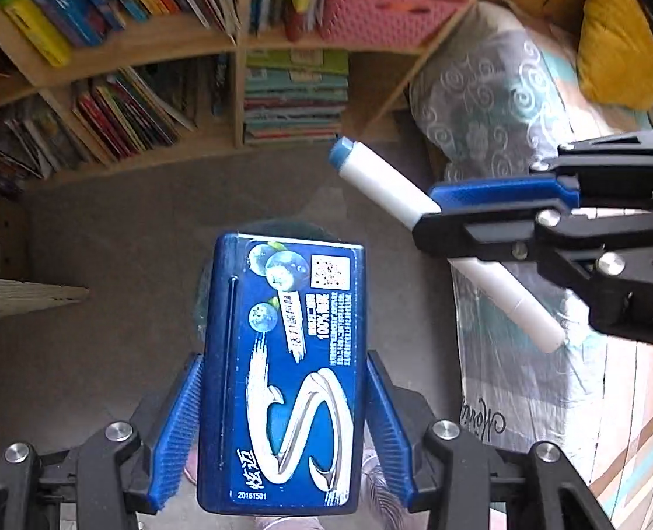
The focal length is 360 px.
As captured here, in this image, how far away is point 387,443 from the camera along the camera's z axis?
8.1 cm

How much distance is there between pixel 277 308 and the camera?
4.03 inches

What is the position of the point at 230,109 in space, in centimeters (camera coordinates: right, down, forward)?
(-20.2, -34.5, 71.8)

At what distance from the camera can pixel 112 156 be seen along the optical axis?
645 mm

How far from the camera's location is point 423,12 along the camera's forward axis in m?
0.38

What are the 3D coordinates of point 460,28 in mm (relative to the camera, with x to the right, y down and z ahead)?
(248, -412, 500)

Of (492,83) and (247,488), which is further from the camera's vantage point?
(492,83)

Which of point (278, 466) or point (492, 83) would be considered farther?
point (492, 83)

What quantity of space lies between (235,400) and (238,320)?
2.3 cm

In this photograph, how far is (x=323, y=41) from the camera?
434 mm

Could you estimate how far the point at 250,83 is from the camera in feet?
1.82

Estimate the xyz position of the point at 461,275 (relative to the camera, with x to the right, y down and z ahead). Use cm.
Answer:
(27.4, 1.9, 69.1)

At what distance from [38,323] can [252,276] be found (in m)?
0.80

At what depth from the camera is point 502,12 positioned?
0.45 m

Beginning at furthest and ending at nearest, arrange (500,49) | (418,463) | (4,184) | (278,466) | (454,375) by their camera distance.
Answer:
(454,375) > (4,184) > (500,49) > (278,466) > (418,463)

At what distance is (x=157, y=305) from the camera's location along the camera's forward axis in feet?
2.25

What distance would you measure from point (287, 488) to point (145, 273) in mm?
704

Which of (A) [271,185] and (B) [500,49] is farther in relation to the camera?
(A) [271,185]

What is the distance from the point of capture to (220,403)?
9.3cm

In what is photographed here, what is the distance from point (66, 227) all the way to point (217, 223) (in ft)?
1.17

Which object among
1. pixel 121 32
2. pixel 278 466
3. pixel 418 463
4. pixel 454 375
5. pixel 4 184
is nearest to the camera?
pixel 418 463

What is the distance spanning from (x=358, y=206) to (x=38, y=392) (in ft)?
2.84

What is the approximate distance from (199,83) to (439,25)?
1.806 feet
